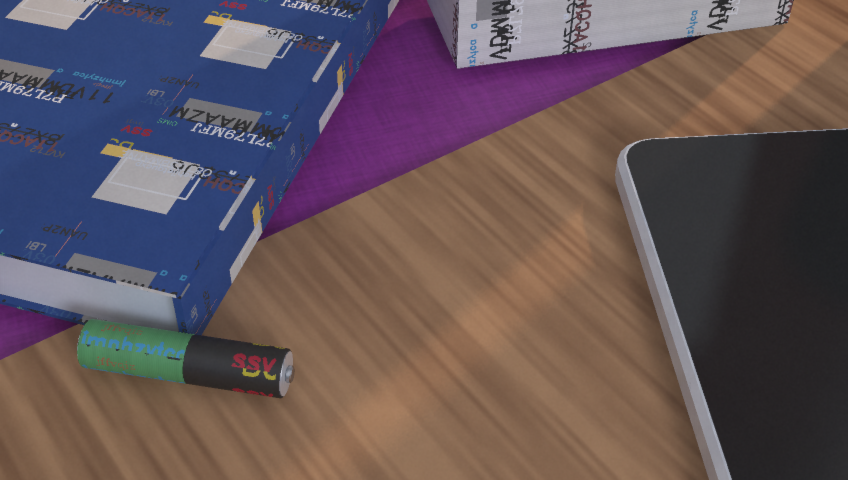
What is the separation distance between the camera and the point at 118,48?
0.30m

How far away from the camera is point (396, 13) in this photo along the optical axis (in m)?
0.35

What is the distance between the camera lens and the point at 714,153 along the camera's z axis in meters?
0.29

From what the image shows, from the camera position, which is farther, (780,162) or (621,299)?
(780,162)

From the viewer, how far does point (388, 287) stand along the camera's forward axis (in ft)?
0.88

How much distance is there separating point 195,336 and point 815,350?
130 mm

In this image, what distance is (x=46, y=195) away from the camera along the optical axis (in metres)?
0.26

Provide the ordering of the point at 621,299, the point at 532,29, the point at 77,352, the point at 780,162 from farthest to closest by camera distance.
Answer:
1. the point at 532,29
2. the point at 780,162
3. the point at 621,299
4. the point at 77,352

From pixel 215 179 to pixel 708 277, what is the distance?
114 millimetres

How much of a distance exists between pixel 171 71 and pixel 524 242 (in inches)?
3.93

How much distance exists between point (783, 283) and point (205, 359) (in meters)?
0.13

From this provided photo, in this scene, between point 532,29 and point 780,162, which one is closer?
point 780,162

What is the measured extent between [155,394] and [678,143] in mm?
142

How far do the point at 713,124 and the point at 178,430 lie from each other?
163 mm

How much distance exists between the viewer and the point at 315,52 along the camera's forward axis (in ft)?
0.99

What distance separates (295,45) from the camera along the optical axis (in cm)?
30.5

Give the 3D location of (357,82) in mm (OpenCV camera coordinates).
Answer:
(-19, -44, 329)

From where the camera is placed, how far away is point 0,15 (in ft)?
1.03

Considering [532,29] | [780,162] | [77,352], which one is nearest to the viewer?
[77,352]

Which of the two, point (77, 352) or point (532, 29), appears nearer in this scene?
point (77, 352)

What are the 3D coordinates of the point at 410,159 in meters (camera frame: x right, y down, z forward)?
(-0.004, -0.021, 0.305)

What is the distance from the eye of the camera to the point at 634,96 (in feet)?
1.05

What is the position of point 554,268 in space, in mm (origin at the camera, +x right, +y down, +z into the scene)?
(31, 7, 273)
